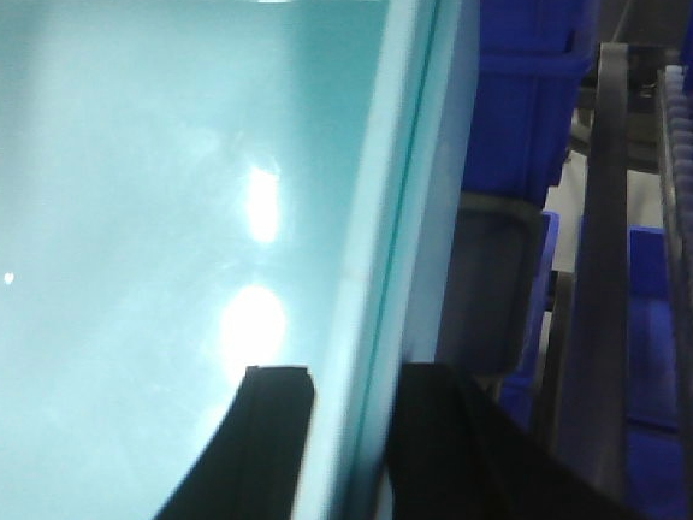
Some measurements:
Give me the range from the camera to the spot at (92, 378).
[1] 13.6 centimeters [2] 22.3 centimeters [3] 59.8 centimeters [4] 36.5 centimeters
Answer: 2
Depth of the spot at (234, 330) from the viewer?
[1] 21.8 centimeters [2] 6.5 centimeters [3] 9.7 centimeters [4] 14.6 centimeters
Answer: 1
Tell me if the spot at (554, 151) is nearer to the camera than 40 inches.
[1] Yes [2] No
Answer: 1
